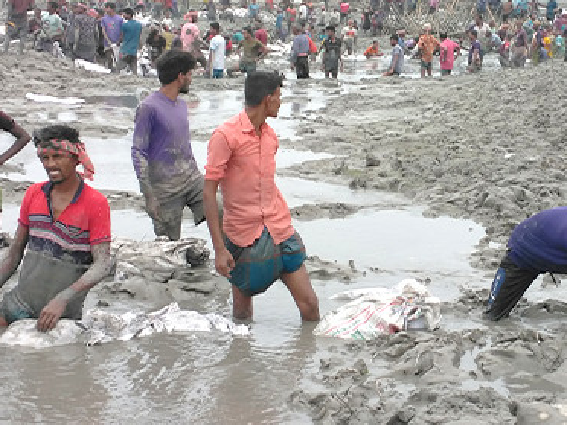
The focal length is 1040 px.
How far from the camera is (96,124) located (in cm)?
1457

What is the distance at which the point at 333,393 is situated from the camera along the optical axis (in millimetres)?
4932

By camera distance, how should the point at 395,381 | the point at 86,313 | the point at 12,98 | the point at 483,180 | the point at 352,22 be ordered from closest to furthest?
the point at 395,381
the point at 86,313
the point at 483,180
the point at 12,98
the point at 352,22

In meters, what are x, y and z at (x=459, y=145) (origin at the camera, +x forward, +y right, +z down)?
(12.81, 2.17, -0.83)

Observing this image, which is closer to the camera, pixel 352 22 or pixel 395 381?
pixel 395 381

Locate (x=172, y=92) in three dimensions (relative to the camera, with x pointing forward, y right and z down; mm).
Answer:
(6569, -696, -760)

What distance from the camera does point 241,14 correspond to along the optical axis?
4083cm

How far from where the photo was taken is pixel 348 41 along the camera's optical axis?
109 ft

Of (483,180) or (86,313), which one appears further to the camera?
(483,180)

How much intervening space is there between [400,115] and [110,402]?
12869 millimetres

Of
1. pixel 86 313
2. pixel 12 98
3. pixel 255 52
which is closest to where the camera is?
pixel 86 313

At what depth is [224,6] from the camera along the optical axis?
133 feet

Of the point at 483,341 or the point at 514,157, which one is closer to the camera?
the point at 483,341

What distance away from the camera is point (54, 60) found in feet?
73.7

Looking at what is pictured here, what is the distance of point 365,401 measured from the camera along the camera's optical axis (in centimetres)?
484

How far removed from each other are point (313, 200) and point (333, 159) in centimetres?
240

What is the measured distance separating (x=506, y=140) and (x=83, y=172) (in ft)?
27.1

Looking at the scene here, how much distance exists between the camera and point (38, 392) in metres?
4.96

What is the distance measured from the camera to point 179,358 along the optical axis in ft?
18.1

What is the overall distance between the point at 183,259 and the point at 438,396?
306 cm

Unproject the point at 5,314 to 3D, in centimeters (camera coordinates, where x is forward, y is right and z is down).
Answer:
(575, -153, 56)

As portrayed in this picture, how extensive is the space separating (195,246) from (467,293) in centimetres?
199

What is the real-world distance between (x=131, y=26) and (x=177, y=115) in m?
15.2
